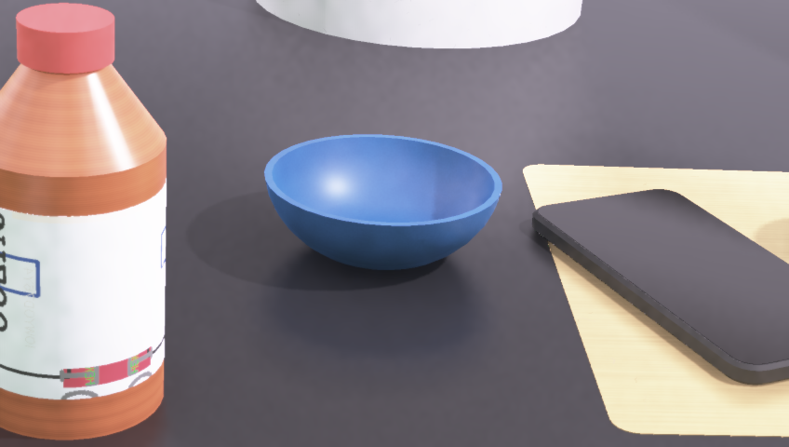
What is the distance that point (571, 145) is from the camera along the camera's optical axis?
863 mm

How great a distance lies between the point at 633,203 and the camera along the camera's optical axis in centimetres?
78.0

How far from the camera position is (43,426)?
23.15 inches

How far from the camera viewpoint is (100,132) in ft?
1.837

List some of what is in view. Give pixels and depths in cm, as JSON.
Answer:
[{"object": "phone", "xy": [683, 275], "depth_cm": 71.6}, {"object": "bowl", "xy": [381, 195], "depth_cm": 76.9}]

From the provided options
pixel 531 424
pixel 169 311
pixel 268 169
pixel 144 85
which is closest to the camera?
pixel 531 424

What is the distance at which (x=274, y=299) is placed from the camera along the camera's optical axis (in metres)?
0.693

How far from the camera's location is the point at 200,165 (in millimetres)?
812

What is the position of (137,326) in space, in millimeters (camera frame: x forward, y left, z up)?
(587, 83, -33)

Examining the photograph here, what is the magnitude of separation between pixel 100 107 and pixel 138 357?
85mm

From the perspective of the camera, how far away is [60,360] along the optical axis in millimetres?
578

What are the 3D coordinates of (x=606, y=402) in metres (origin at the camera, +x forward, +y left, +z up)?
(0.634, -0.074, -0.062)

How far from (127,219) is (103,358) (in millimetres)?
47

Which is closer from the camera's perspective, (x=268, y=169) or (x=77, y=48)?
(x=77, y=48)

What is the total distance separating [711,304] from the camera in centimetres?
69.3

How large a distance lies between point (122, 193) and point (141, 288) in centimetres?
3.6

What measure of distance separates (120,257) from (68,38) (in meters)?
0.071

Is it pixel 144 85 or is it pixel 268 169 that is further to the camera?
pixel 144 85
